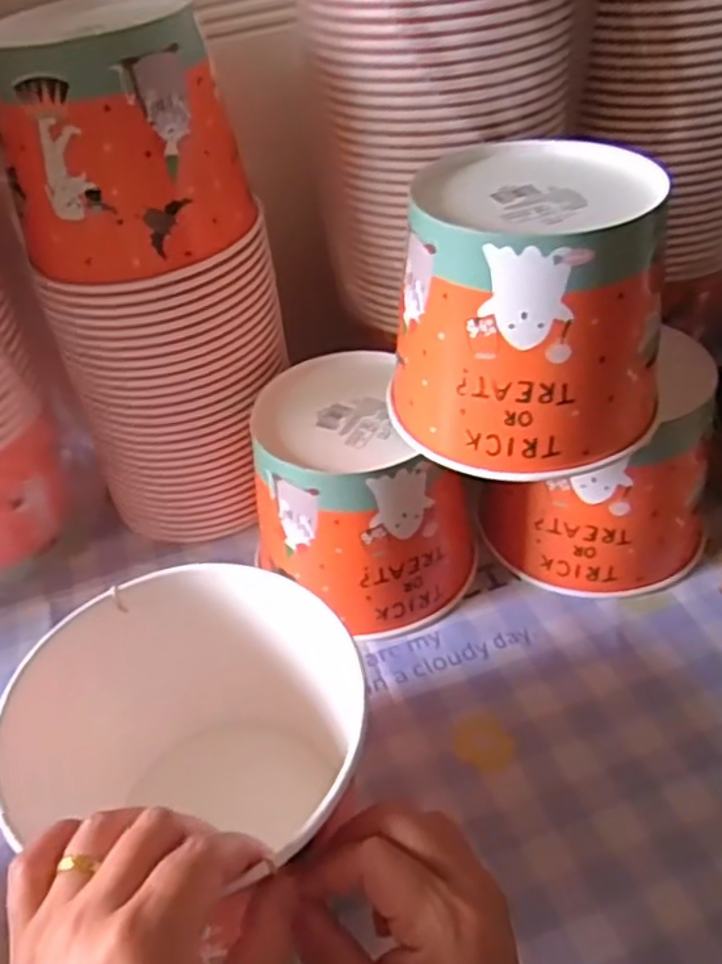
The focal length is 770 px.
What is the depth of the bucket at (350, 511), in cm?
52.8
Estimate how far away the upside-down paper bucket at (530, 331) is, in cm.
43.8
